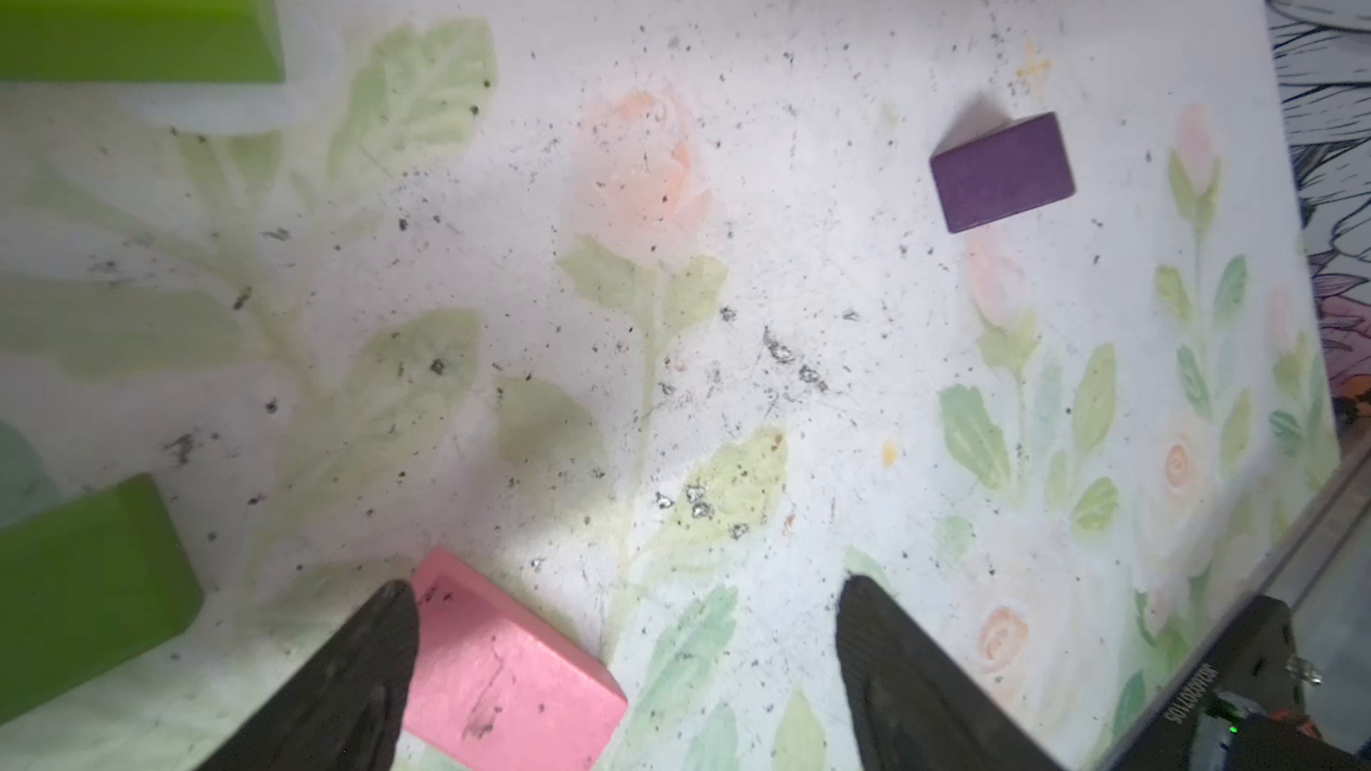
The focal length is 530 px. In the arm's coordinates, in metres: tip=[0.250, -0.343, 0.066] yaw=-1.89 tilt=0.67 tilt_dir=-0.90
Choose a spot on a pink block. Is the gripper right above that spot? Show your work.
Pink block: pixel (516, 704)
Spot straight below the gripper: (549, 529)
Error right in the picture ≈ -0.011 m
Error up in the picture ≈ -0.032 m
Picture right, in the arm's axes = (cos(yaw), sin(yaw)) = (cos(-1.89), sin(-1.89)) = (-0.314, -0.949)
Picture up, in the arm's axes = (-sin(yaw), cos(yaw)) = (0.949, -0.314)
Move = error right × picture right + error up × picture up = -0.011 × (-0.314, -0.949) + (-0.032) × (0.949, -0.314) = (-0.027, 0.020) m
New position = tip + move = (0.250, -0.343) + (-0.027, 0.020) = (0.223, -0.323) m
Distance to move = √((-0.027)² + 0.020²) = 0.034 m
Lined up (within 0.02 m)? 0.034 ≥ 0.02, so no
